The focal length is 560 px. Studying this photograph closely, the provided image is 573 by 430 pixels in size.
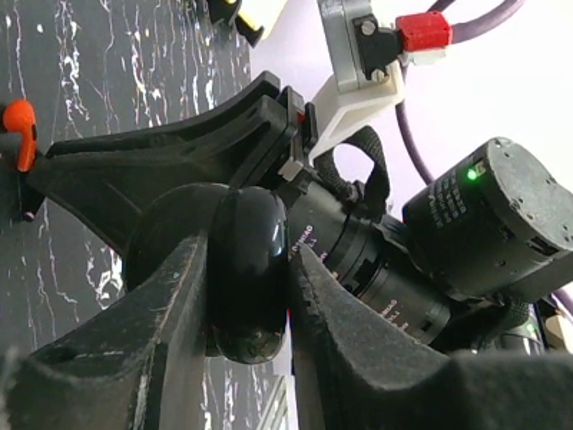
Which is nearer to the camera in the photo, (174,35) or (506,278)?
(506,278)

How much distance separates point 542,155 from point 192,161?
2.305ft

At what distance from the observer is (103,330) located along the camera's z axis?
0.279 feet

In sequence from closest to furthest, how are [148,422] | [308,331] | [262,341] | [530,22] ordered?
1. [148,422]
2. [308,331]
3. [262,341]
4. [530,22]

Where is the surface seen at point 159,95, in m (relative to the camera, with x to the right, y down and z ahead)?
(-0.102, -0.096, 0.443)

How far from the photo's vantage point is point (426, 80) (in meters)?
0.829

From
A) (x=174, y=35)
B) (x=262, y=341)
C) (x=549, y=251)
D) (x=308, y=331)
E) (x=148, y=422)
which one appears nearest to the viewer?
(x=148, y=422)

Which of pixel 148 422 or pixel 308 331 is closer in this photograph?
pixel 148 422

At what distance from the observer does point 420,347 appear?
0.080 m

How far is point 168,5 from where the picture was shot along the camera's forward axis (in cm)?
47.4

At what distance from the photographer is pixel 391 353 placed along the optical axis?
0.077 metres

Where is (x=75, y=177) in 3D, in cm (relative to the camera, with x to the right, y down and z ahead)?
(-9.7, -1.7, 25.2)

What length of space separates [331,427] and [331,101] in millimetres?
185

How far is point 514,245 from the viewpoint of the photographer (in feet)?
0.764

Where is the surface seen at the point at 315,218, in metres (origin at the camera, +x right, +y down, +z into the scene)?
(0.013, 0.001, 0.256)

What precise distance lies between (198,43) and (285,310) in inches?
18.68

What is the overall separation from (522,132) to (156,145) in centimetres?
68.2

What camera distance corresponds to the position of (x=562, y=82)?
2.627 feet

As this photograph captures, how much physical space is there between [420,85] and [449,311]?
60.9cm

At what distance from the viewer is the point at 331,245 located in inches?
10.24

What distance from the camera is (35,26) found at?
272mm

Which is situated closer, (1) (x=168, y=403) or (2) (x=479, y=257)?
(1) (x=168, y=403)

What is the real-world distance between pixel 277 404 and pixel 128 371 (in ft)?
2.728
